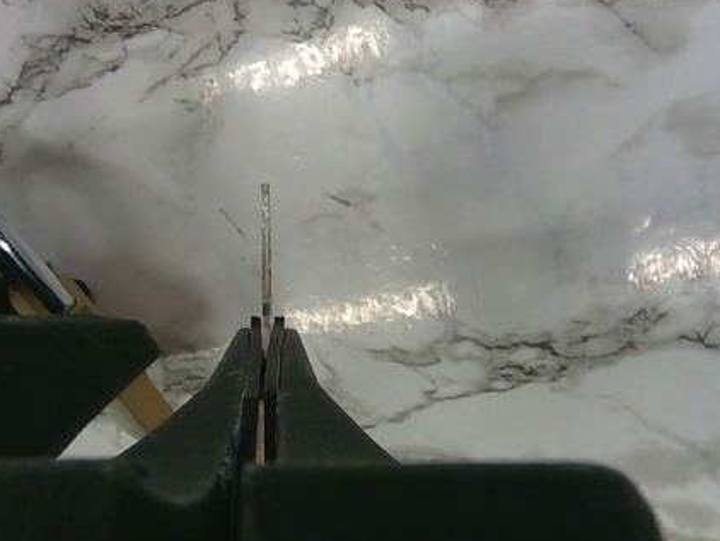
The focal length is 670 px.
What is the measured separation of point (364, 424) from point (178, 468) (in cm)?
15.1

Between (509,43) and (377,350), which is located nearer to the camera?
(509,43)

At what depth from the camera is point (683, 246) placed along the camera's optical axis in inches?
7.03

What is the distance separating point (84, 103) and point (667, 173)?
0.176 meters

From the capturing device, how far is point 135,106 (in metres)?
0.209

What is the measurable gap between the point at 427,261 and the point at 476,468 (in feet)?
0.539

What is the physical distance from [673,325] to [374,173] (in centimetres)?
9.0

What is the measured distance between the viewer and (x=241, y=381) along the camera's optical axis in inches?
4.32

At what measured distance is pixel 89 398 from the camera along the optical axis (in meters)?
0.167

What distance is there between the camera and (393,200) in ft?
0.643

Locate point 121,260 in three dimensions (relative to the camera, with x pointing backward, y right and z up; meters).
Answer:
(-0.230, -0.084, 0.004)

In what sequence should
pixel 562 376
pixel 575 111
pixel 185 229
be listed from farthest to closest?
pixel 185 229
pixel 562 376
pixel 575 111

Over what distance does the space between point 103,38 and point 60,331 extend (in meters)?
0.100

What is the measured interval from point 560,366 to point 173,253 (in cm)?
12.7

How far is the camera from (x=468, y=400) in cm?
20.9

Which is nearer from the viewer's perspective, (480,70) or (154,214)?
(480,70)

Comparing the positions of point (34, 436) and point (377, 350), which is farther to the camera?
point (377, 350)

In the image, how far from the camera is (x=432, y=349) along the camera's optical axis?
207 mm

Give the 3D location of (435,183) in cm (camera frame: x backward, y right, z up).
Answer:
(-19.1, 2.1, 2.4)

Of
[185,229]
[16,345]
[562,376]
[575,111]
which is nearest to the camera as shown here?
[16,345]

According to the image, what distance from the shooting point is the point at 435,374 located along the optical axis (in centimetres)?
20.9

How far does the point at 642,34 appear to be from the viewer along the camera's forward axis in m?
0.166

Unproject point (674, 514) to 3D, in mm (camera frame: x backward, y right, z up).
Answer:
(-202, 90, -70)
